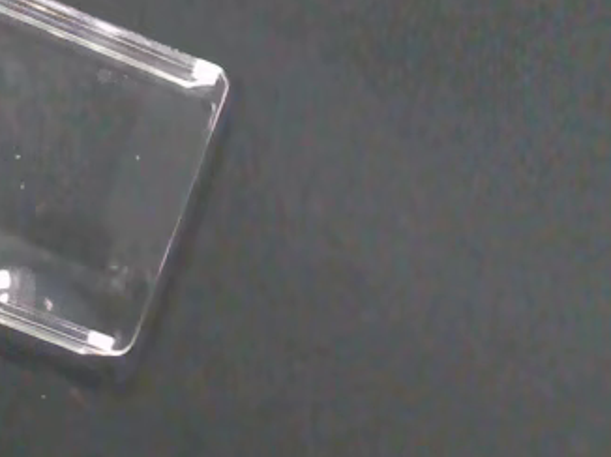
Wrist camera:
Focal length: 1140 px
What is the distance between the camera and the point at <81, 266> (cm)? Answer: 31.6 centimetres.
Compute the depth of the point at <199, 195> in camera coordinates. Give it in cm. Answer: 33.6 centimetres.
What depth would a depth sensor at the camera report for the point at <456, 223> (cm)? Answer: 35.7 centimetres.
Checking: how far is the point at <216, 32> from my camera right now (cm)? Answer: 35.9 centimetres.
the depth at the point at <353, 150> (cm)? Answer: 35.6 centimetres.
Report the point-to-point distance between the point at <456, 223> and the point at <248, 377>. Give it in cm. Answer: 8.4 centimetres.
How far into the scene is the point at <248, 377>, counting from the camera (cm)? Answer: 31.9 centimetres.
